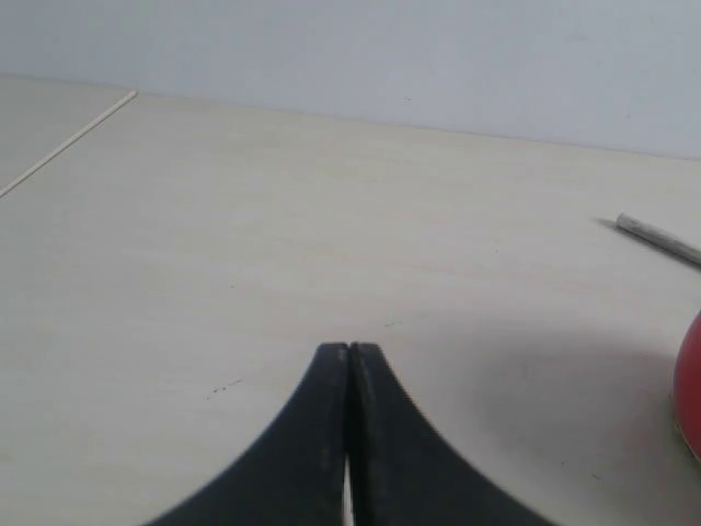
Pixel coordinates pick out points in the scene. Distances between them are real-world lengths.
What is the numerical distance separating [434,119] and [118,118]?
14.92 inches

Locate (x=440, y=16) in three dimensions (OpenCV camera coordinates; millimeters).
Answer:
(104, -247, 606)

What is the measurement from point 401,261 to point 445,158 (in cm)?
20.8

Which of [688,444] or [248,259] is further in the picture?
[248,259]

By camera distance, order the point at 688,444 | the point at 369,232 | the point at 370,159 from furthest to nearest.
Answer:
the point at 370,159 → the point at 369,232 → the point at 688,444

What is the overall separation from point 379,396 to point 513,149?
59.7 centimetres

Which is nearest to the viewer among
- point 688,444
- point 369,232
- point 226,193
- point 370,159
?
point 688,444

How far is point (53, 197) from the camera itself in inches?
19.33

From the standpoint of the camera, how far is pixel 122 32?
662mm

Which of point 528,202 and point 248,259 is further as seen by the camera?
point 528,202

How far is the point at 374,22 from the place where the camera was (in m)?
0.618

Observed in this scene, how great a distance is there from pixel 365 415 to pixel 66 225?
44.5 cm

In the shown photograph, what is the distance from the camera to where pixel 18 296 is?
0.385m

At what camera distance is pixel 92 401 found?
12.56 inches

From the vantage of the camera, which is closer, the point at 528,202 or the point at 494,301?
the point at 494,301

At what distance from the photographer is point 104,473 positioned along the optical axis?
0.930 ft

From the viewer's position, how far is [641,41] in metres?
0.594

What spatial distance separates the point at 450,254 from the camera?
1.504ft

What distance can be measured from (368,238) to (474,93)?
283mm

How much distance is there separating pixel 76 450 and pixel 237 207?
0.253m

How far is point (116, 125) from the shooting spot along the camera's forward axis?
624mm

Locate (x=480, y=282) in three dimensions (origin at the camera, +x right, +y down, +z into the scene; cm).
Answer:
(10.5, 3.5, 43.1)

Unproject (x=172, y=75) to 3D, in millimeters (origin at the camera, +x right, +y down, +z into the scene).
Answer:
(-222, -207, 686)
